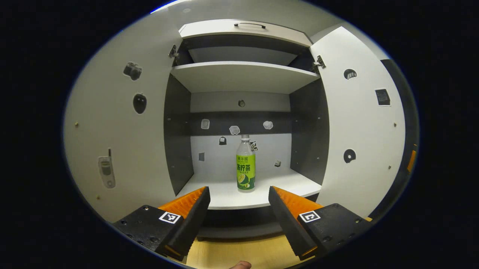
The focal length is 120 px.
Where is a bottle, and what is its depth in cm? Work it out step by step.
Position in the image: (245, 152)
Edge pixels: (236, 163), (255, 163)
Size in pixels = 255 - 236 = 19 px
True size ≈ 5.5 cm
Distance from the camera = focal length × true size / size in pixels = 120 × 5.5 / 19 = 34.7 cm
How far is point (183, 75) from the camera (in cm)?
30.8
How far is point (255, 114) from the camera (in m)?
0.537
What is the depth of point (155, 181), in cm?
18.4
